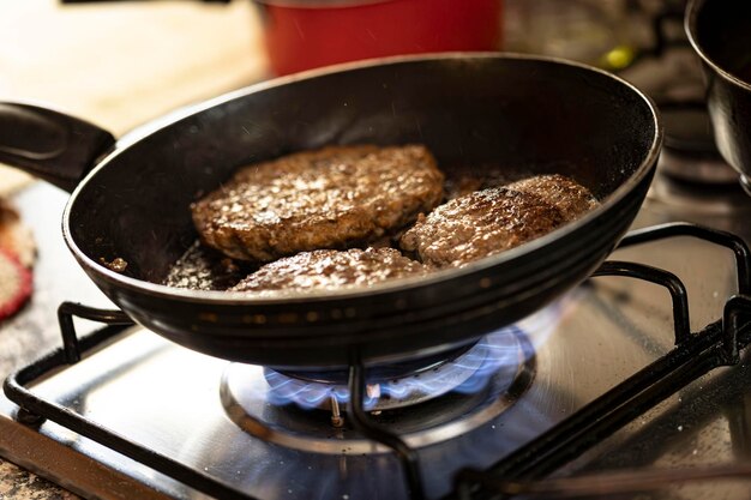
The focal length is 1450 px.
The length of the browned burger patty located at <318, 200> is what?
(A) 320mm
(B) 192mm
(C) 115mm
Answer: C
How do the pan rim located at <379, 287> and the burner ring located at <400, 421> compare in size? Which is bigger?
(A) the pan rim
(B) the burner ring
Answer: A
Which one is deeper in the image, the pan rim located at <379, 287> or the browned burger patty located at <318, 200>?
(A) the pan rim
(B) the browned burger patty
Answer: B
Could you estimate how far the burner ring located at <400, 421> is from the camera?
(A) 338mm
(B) 593mm
(C) 1042mm
Answer: B
